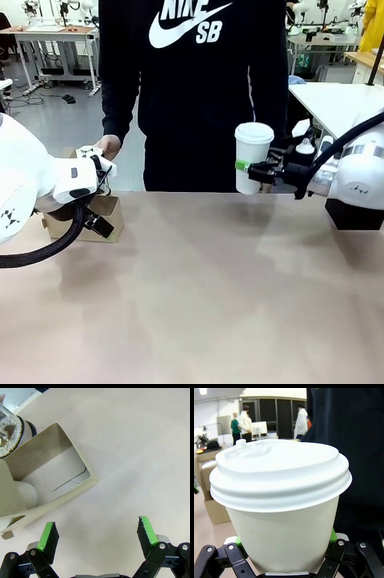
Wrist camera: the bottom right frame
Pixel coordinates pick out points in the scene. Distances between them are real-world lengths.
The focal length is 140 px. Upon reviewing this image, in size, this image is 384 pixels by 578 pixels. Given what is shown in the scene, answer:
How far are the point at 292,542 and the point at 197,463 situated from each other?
0.442 metres

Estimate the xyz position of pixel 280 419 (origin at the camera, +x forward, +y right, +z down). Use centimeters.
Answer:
(602.2, -35.4, -281.9)

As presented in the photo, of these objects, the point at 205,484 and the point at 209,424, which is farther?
the point at 209,424

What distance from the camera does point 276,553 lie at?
7.9cm

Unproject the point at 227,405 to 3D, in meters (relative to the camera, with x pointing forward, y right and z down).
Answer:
(4.897, -2.468, -3.172)

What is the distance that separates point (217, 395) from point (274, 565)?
588.9 cm

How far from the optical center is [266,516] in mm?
65

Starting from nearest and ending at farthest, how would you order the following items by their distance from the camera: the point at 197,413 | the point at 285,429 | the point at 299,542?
the point at 299,542
the point at 197,413
the point at 285,429

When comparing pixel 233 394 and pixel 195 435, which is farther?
pixel 233 394

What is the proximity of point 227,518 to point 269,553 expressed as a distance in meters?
0.423

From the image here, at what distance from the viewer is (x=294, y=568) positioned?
0.089m

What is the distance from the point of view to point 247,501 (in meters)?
0.060

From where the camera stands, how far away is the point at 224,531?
40.1 centimetres

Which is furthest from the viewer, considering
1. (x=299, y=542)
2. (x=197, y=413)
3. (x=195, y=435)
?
(x=197, y=413)

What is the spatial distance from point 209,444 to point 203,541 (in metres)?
1.818

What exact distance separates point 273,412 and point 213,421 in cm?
259.6

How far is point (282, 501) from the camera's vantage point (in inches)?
2.32

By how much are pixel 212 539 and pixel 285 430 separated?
6.441m

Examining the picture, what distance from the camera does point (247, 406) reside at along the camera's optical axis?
11.996ft

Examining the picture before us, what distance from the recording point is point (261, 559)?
87 millimetres

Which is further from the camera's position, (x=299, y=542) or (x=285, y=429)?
(x=285, y=429)

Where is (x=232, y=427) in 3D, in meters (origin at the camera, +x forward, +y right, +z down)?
(3.969, -1.694, -1.718)

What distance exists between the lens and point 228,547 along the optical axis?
0.094 m
